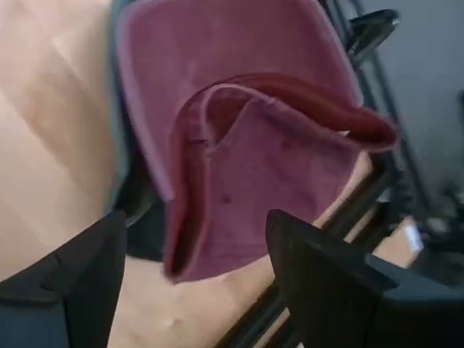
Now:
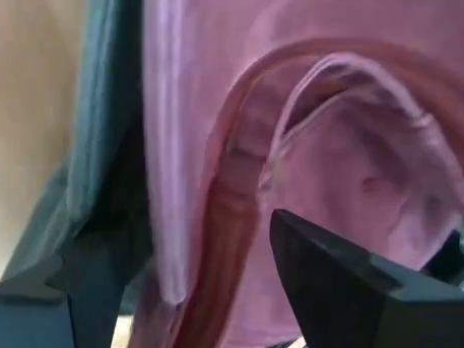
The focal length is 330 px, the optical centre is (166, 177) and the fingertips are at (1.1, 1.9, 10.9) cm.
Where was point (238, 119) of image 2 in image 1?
[186, 127]
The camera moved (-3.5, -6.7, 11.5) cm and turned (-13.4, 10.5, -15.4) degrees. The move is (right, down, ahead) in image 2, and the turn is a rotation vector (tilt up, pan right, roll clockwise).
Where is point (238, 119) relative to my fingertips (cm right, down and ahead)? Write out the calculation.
Match in image 1: (186, 127)
Lens distortion: small
Corrected for the turn = (186, 127) rotated by (13.4, -10.5, 15.4) degrees = (149, 44)
Shift in x = 149 - 238 = -89 px
Pixels from centre = 149 - 166 = -17 px
Depth = (focal length × move right - pixels from centre × move ahead) / shift = (330 × (-3.5) - (-17) × 11.5) / (-89) = (-1155 - (-195.5)) / (-89) = -959.5 / (-89) = 10.8 cm
Right of the camera = (x - centre x) × depth / focal length = (238 - 166) × 10.8 / 330 = 2.4 cm
Down from the camera = (y - centre y) × depth / focal length = (119 - 177) × 10.8 / 330 = -1.9 cm
From the fingertips = (right, down, depth) - fingertips = (2.4, -1.9, 10.8) - (1.1, 1.9, 10.9) = (1.3, -3.8, -0.1) cm
If I closed now, would that point be between the fingertips? no
